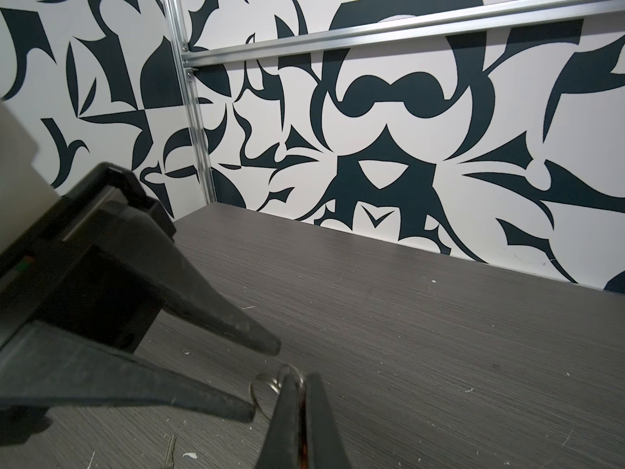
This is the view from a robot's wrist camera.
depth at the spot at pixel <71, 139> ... 57 centimetres
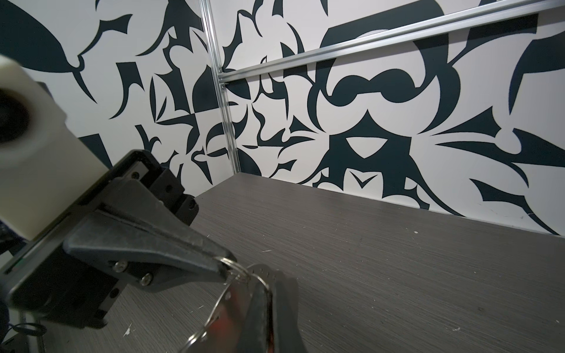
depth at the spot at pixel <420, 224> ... 49 centimetres
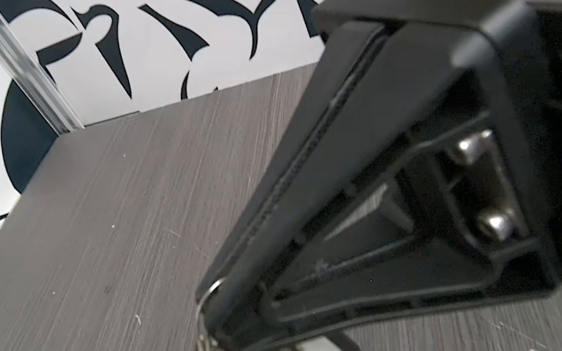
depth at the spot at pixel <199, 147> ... 55 centimetres
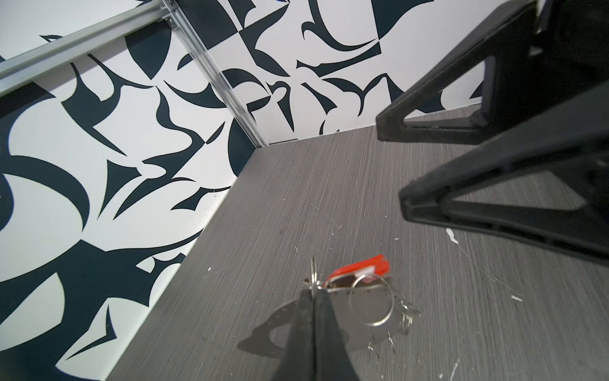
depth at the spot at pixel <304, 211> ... 45 centimetres
